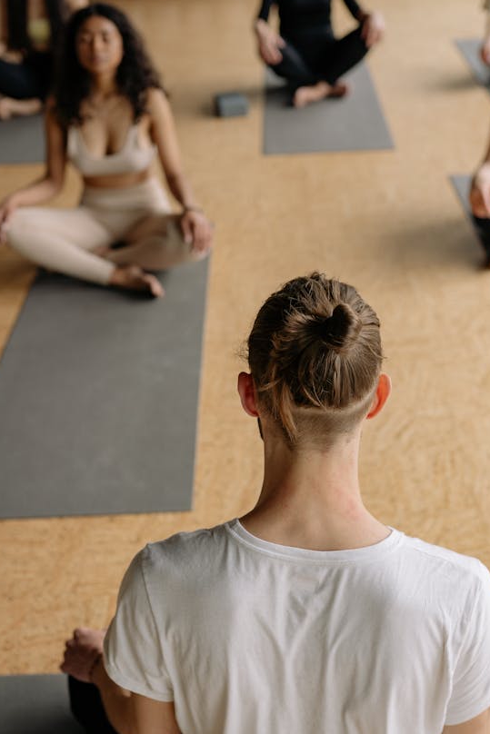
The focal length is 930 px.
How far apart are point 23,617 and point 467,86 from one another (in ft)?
13.2

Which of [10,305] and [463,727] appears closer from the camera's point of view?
[463,727]

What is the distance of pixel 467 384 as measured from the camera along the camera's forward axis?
269cm

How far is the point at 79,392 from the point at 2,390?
25 cm

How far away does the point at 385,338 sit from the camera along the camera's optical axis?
2929 mm

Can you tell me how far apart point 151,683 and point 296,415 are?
14.5 inches

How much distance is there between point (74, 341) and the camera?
3041 millimetres

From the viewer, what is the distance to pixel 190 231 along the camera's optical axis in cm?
306

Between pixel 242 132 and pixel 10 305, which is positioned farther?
pixel 242 132

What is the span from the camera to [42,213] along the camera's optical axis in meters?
3.26

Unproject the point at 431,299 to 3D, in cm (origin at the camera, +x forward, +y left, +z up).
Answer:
(311, -62, 23)

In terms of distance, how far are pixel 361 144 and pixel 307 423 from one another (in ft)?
11.9

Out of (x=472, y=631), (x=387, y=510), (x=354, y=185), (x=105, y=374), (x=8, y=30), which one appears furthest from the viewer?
(x=8, y=30)

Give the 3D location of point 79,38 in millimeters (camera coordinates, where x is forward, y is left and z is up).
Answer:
(3018, 530, 1052)

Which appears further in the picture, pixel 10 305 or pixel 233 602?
pixel 10 305

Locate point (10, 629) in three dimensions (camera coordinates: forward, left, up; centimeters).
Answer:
(200, 51, -57)

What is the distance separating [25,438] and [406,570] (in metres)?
1.83

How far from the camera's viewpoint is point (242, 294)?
3226 millimetres

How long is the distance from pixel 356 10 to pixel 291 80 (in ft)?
1.63

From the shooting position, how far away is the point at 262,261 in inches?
135

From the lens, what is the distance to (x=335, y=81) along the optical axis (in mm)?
4970

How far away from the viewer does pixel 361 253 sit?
3.42 m

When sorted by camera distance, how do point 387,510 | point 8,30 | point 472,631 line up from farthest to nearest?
point 8,30 → point 387,510 → point 472,631
